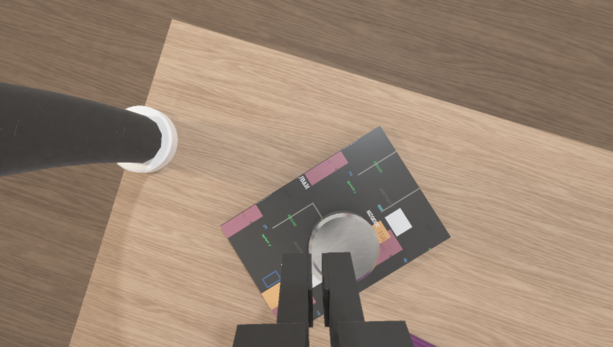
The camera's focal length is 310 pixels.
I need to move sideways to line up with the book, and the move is 1 inch right.
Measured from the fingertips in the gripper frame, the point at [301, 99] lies 0 inches left, 0 inches up and 13 inches forward.
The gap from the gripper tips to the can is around 10 inches.
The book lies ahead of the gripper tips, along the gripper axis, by 10 inches.
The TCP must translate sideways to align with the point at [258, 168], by 3 inches left.
